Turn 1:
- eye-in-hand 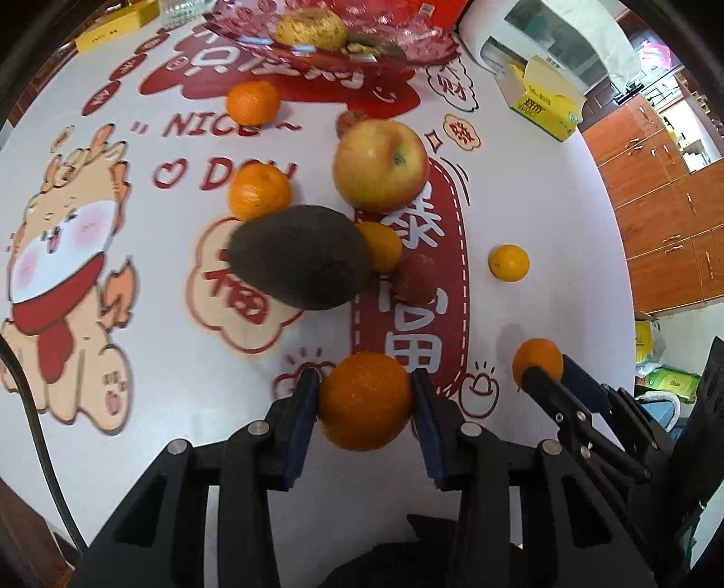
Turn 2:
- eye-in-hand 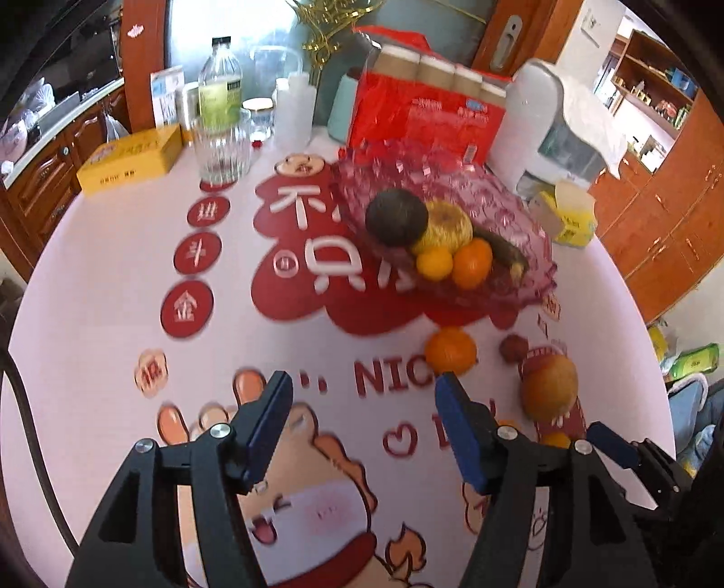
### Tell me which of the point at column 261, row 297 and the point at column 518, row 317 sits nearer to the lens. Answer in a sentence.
Of the point at column 261, row 297 and the point at column 518, row 317, the one in front from the camera's view is the point at column 261, row 297.

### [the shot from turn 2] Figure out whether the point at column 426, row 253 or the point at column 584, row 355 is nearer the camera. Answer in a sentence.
In the depth comparison of the point at column 584, row 355 and the point at column 426, row 253, the closer one is the point at column 426, row 253.

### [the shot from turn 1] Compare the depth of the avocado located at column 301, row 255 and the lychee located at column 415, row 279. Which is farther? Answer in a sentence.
Of the avocado located at column 301, row 255 and the lychee located at column 415, row 279, the more remote from the camera is the lychee.

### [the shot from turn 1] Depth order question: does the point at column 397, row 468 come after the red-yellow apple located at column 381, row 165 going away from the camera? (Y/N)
Y

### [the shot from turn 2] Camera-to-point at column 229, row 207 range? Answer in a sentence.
In camera coordinates, the point at column 229, row 207 has a depth of 293 mm.

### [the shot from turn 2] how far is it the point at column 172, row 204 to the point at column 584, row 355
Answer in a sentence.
The distance from the point at column 172, row 204 to the point at column 584, row 355 is 591 mm.

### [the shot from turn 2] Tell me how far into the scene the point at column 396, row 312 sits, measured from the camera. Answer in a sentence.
The camera's distance to the point at column 396, row 312 comes out to 263 mm.

